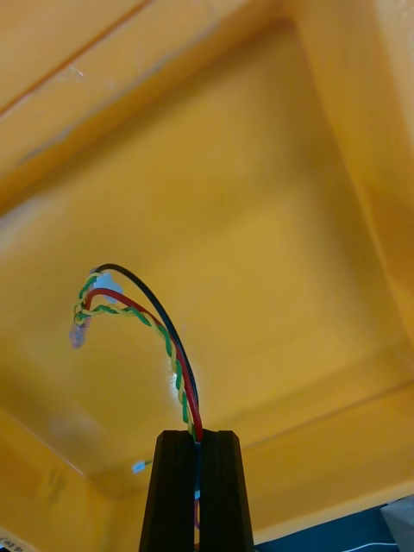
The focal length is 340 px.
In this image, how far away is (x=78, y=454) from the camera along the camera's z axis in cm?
29.9

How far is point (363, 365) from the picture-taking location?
263 millimetres

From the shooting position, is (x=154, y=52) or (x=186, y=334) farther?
(x=186, y=334)

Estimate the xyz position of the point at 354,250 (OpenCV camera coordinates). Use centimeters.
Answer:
(10.1, -1.6, 22.0)

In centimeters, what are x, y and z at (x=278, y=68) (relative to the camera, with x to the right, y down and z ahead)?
(4.0, -10.6, 17.2)

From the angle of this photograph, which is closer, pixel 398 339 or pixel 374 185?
pixel 374 185

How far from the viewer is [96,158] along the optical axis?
188 mm

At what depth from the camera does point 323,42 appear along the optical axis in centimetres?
15.9

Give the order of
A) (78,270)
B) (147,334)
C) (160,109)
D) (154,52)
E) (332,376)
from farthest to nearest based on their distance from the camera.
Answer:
(332,376)
(147,334)
(78,270)
(160,109)
(154,52)

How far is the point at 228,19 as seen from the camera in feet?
0.36

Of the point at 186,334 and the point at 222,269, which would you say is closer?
the point at 222,269

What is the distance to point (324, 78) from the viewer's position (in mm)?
172

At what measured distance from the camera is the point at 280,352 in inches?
10.01

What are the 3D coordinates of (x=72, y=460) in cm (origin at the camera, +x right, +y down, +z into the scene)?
(-11.4, 16.5, 30.2)

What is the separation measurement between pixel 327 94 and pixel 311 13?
0.04 m

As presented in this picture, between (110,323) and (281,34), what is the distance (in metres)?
0.20

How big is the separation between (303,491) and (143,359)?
15.4 cm

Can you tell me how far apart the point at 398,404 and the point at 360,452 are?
50 millimetres

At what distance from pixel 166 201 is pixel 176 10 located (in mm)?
102

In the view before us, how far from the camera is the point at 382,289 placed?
0.23 metres

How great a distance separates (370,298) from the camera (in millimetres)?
237

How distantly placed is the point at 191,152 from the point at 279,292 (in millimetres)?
108

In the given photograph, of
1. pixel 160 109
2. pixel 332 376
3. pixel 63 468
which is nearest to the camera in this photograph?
pixel 160 109
